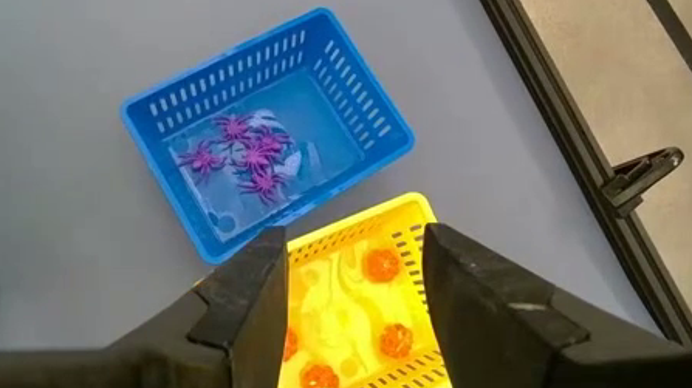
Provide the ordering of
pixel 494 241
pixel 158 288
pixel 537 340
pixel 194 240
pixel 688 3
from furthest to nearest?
pixel 688 3
pixel 494 241
pixel 158 288
pixel 194 240
pixel 537 340

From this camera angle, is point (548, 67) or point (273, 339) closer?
point (273, 339)

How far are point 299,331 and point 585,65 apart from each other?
1.437m

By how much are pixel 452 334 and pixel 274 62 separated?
287mm

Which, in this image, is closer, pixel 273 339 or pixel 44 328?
pixel 273 339

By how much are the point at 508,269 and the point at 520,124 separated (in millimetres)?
352

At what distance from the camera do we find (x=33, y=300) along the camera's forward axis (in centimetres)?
30.2

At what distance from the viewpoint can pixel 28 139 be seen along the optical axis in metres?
0.320

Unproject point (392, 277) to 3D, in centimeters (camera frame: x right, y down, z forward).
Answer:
(3.1, 5.7, 35.3)

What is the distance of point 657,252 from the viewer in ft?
1.311

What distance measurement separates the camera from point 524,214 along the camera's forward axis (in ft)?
1.296

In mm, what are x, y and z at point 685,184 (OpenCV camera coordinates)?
(947, -29, 1482)

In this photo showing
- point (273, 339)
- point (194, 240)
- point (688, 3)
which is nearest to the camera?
point (273, 339)

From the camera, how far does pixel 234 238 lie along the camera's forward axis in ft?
1.095

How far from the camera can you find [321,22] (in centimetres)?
33.3

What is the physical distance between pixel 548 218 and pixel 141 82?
12.67 inches

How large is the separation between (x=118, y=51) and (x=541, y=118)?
0.332 meters

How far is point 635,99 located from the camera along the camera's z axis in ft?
4.931

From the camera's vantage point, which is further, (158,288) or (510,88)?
(510,88)

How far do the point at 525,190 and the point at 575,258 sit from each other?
62mm

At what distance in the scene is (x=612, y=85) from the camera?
149.5 cm

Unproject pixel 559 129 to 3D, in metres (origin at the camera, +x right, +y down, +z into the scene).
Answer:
(0.168, -0.052, 0.409)

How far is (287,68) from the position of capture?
361 millimetres
